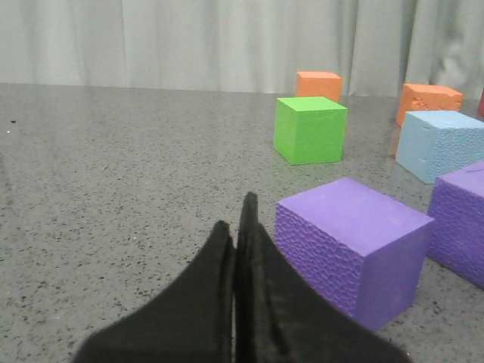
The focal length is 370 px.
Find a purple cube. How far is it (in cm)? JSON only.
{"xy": [355, 242], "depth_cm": 17.5}
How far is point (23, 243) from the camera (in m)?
0.263
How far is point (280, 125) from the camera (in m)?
0.430
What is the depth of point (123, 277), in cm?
23.3
